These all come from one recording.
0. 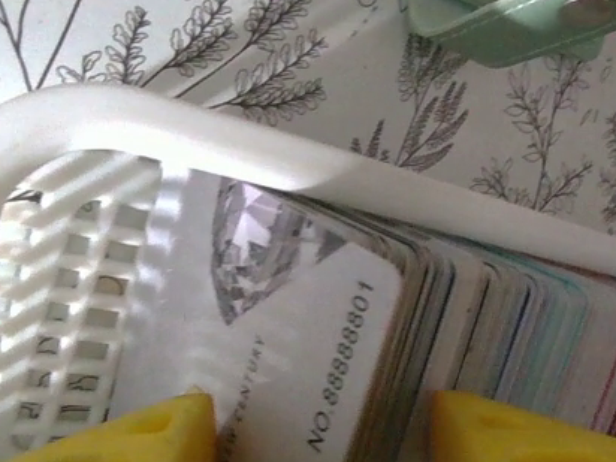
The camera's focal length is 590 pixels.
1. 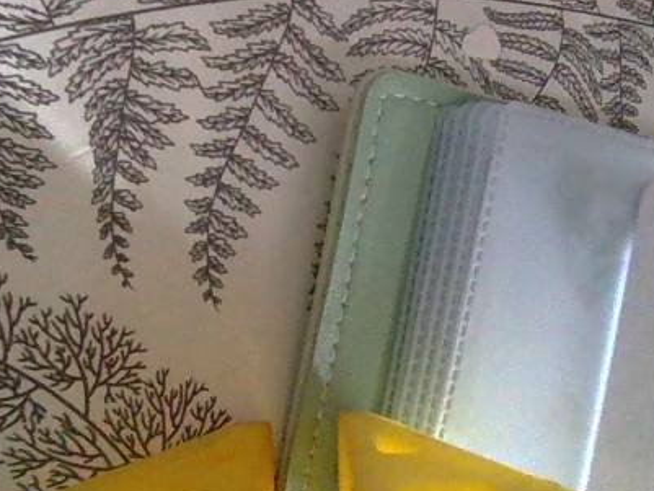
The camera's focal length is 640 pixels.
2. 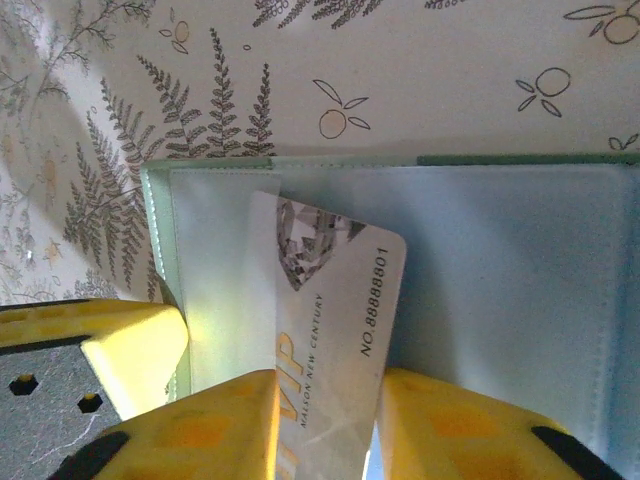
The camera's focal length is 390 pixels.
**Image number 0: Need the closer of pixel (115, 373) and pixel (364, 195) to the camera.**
pixel (364, 195)

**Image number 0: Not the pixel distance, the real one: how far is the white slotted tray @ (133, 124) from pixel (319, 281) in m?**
0.032m

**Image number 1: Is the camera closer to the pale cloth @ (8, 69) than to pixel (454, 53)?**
yes

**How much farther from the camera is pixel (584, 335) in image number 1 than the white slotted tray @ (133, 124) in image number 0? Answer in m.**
0.025m

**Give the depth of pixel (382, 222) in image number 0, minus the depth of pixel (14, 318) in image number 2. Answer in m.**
-0.030m

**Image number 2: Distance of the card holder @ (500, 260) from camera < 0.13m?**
yes

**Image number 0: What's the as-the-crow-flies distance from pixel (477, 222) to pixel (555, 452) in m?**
0.045m

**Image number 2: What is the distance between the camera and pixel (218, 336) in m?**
0.135m

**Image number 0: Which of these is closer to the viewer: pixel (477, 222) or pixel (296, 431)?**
pixel (296, 431)

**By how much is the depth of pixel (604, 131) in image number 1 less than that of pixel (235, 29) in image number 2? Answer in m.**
0.027m

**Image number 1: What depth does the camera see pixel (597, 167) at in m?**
0.095m

